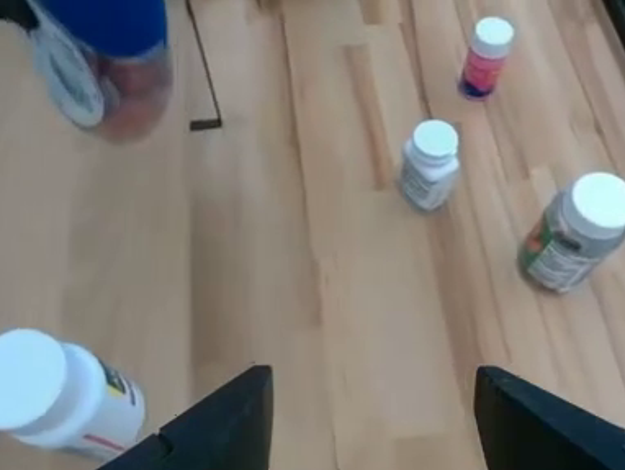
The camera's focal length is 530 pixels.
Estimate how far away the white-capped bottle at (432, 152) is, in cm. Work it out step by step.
Physical span: about 8.8 cm
Opposite edges: (424, 210), (437, 119)
Span in the image = sqrt((437 - 424)^2 + (210 - 119)^2) = 92 px
Distance from the camera = focal length * physical span / span in the image = 530 * 8.8 / 92 = 50.7 cm
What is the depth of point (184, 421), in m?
0.078
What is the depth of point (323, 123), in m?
0.576
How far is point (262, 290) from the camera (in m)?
0.501
